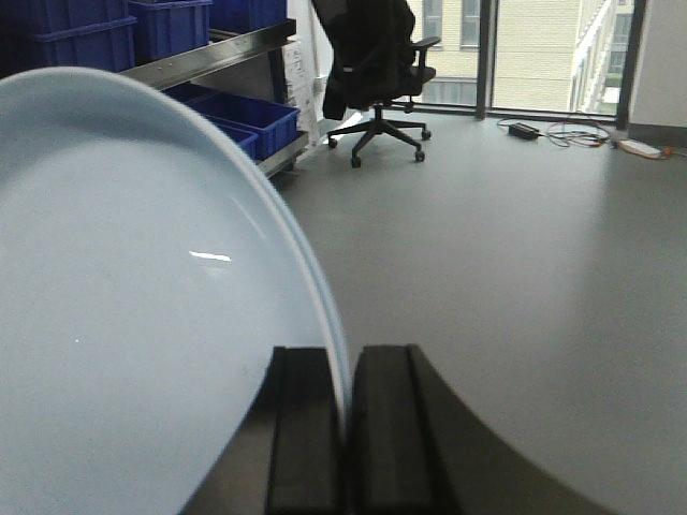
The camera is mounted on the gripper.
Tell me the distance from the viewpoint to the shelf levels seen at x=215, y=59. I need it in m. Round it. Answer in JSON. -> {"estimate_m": 2.1}
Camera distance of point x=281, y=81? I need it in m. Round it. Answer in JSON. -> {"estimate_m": 2.8}
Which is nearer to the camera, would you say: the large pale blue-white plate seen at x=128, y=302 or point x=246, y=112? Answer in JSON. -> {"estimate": "large pale blue-white plate seen at x=128, y=302"}
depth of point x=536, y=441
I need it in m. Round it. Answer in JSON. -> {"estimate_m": 1.3}
